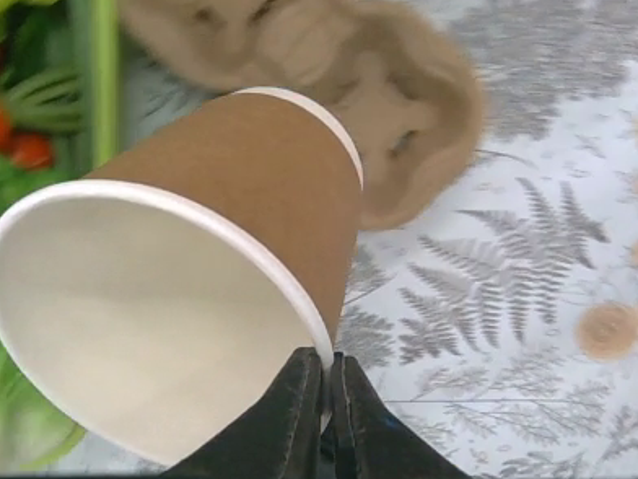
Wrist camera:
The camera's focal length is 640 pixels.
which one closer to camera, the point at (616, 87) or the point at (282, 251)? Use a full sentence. Of the two, the point at (616, 87) and the point at (282, 251), the one nearest the camera is the point at (282, 251).
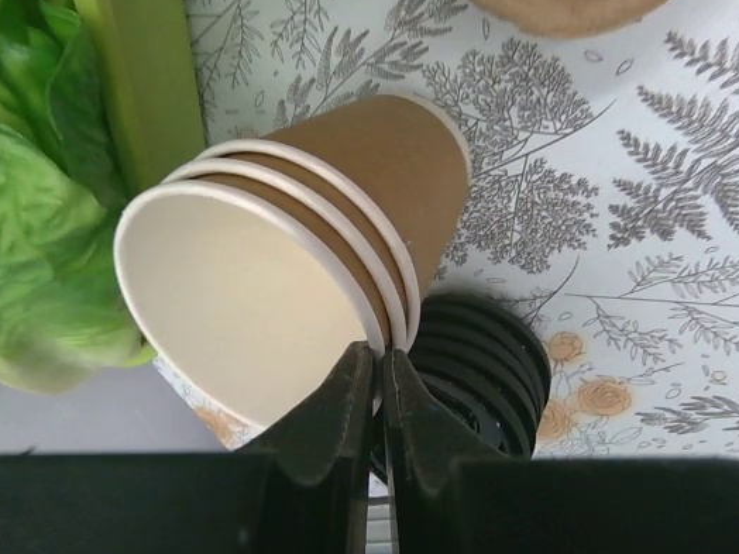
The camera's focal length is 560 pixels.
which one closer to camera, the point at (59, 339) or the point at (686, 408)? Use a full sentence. Of the two, the point at (59, 339) and the point at (686, 408), the one nearest the camera is the point at (59, 339).
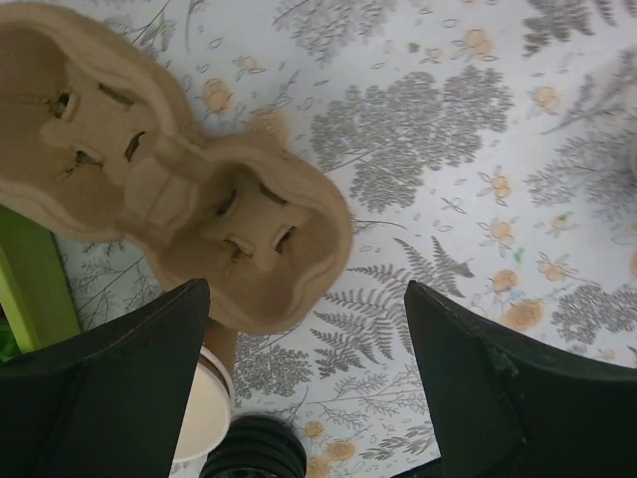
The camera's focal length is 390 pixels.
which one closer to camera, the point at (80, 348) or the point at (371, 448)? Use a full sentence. Of the two, the point at (80, 348) and the point at (371, 448), the one nearest the camera is the point at (80, 348).
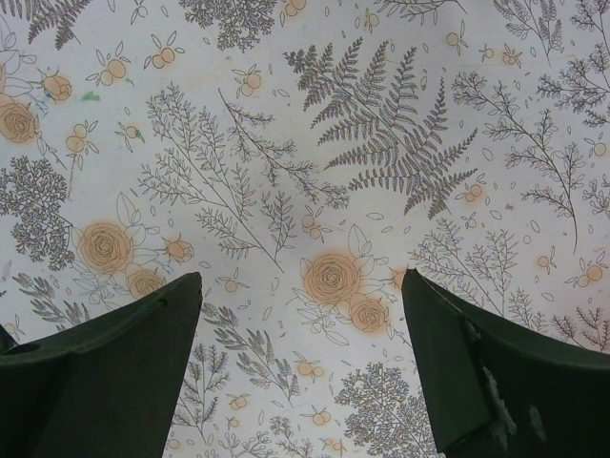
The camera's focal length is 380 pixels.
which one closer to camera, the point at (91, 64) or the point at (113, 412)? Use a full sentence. Of the two, the point at (91, 64) and the point at (113, 412), the one nearest the camera is the point at (113, 412).
